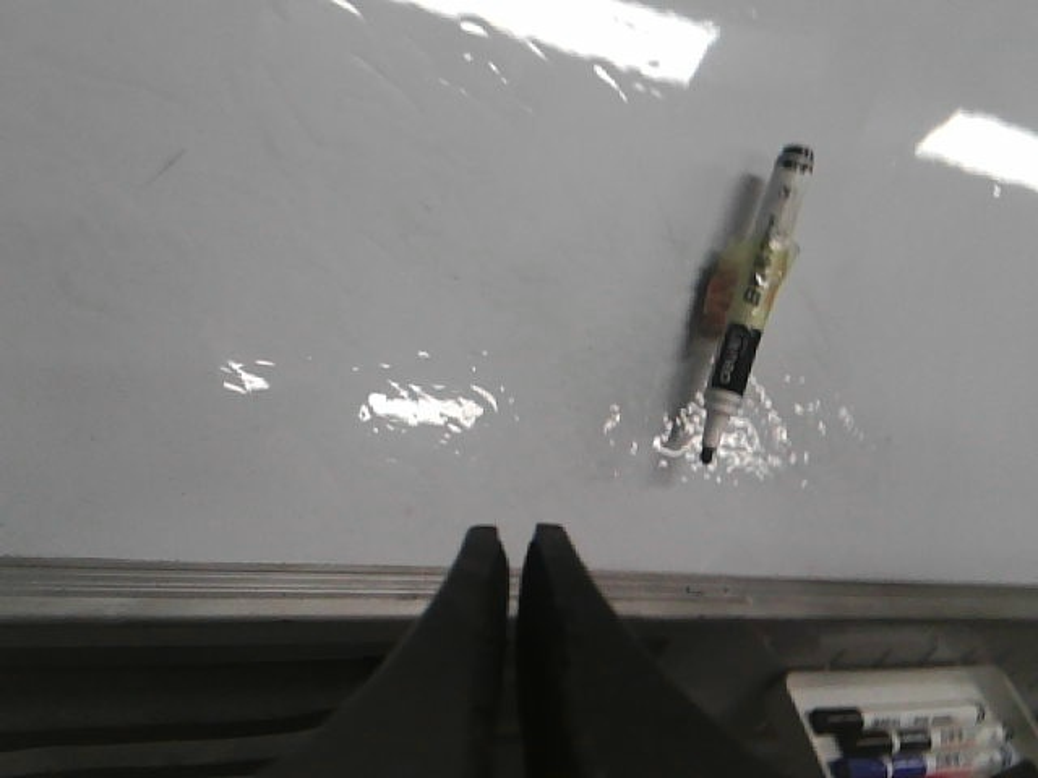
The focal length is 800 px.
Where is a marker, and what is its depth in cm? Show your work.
Position in the image: (766, 258)
Endpoints: (705, 404), (801, 145)
Span in the image = √((801 − 705)² + (404 − 145)²) = 276 px
Real span ≈ 11.1 cm
Distance from the camera = focal length × real span / span in the image = 800 × 11.1 / 276 = 32.2 cm
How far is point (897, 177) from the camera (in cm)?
37.1
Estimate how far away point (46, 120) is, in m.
0.239
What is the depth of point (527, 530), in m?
0.311
